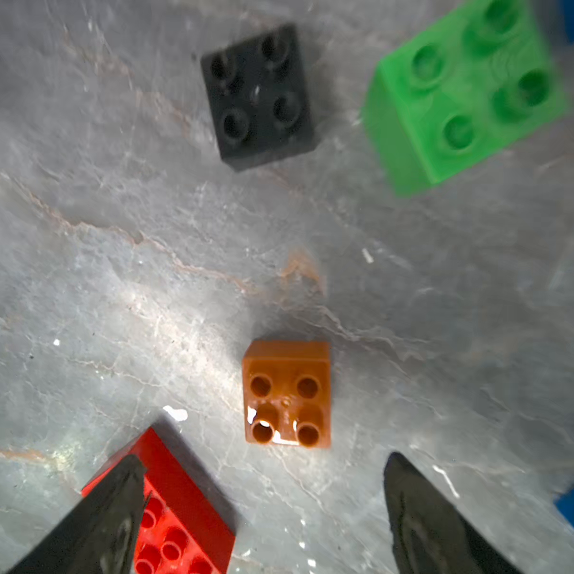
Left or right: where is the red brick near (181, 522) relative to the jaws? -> left
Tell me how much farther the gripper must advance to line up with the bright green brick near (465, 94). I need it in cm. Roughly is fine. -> 2
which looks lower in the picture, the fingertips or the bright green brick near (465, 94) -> The fingertips.
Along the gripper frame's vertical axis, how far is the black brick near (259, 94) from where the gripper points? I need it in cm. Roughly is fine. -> up by 9
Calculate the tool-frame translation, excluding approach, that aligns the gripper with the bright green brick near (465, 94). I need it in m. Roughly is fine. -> right by 0.05, up by 0.09
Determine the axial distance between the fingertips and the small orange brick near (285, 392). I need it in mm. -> 24
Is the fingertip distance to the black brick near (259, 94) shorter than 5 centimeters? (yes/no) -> No.
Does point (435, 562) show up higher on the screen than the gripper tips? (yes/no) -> No.
